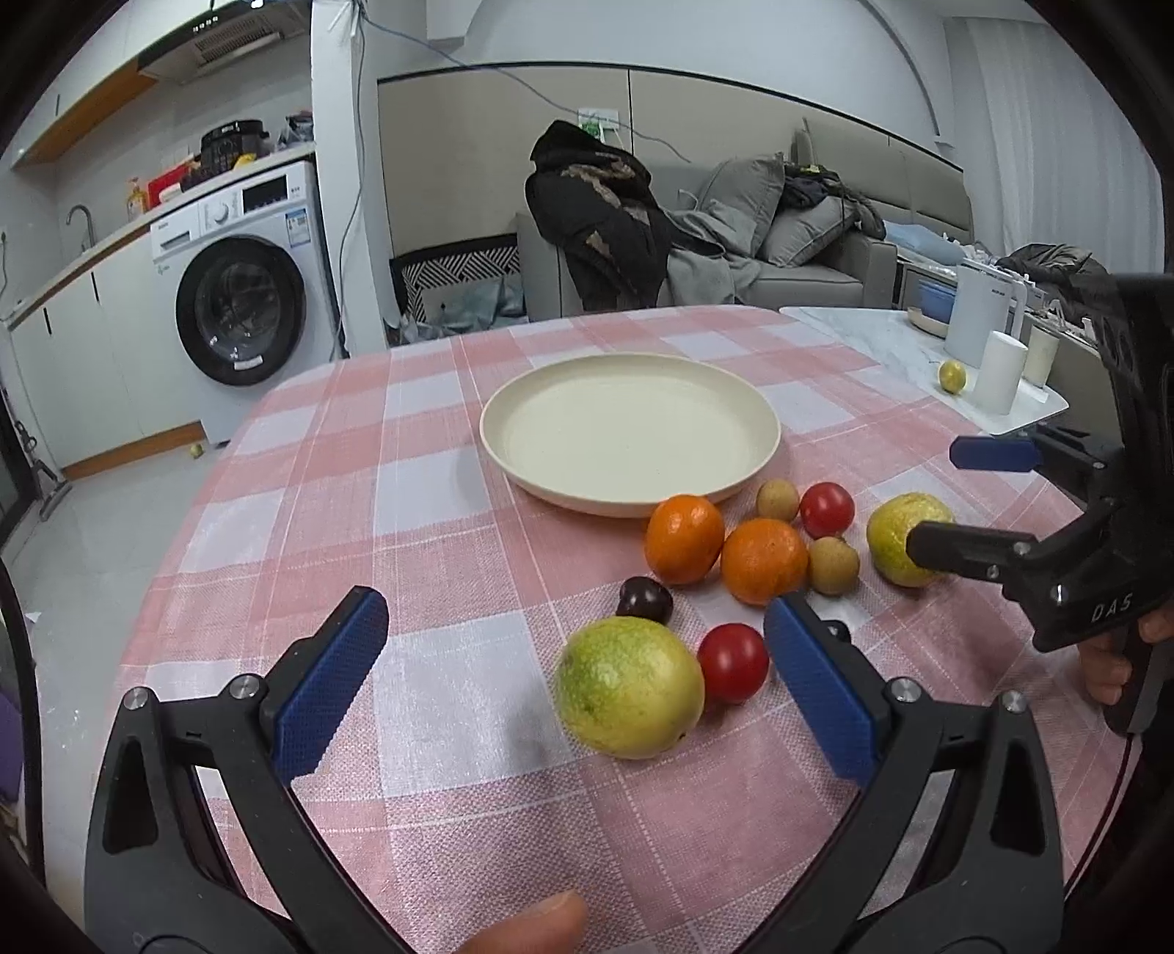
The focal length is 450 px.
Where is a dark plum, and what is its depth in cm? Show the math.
Pixel: (644, 599)
Edges: (619, 593), (674, 604)
Apparent size = √((674 − 619)² + (604 − 593)²) = 56 px
Physical size ≈ 2.8 cm
Depth = focal length × physical size ÷ apparent size = 450 × 2.8 ÷ 56 = 22.5 cm
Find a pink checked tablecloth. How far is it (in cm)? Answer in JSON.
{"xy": [412, 734], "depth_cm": 17.1}
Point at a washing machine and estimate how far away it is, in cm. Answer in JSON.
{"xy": [235, 301], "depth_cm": 133.1}
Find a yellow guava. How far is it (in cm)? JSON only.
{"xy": [898, 534], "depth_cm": 20.4}
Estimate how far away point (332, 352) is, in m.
1.476
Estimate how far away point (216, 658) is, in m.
0.190
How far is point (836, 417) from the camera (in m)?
0.391
